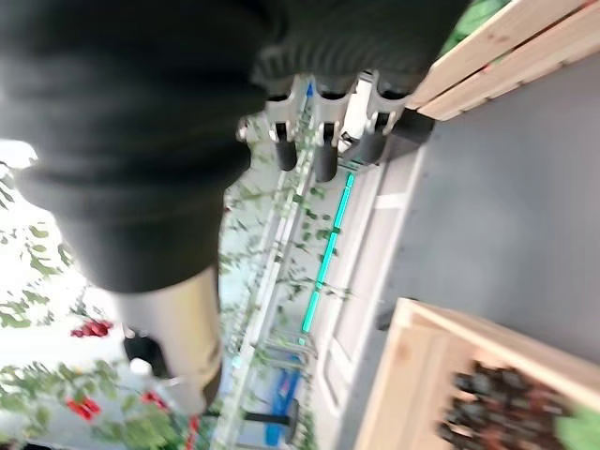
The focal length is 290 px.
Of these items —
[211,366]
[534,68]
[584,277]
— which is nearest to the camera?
[211,366]

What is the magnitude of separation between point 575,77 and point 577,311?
29.2cm

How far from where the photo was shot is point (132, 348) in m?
0.10

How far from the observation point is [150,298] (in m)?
0.09

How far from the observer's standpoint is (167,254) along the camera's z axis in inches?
3.11

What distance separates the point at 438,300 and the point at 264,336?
1.601ft

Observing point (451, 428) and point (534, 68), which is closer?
point (451, 428)

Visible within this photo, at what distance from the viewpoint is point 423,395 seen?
36.0 cm

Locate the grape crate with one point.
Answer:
(412, 367)

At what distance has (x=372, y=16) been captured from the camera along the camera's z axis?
0.242 feet

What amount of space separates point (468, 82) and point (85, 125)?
593 mm

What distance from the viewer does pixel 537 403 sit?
0.28 meters

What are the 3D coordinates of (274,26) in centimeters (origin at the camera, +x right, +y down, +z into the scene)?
(-0.3, -4.7, 6.6)

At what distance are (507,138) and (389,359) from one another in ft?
1.23

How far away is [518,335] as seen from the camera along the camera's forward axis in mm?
322

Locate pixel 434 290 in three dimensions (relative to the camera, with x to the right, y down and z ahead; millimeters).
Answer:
(252, 88, 501)

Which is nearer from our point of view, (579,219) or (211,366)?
(211,366)

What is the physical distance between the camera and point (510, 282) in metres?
0.37
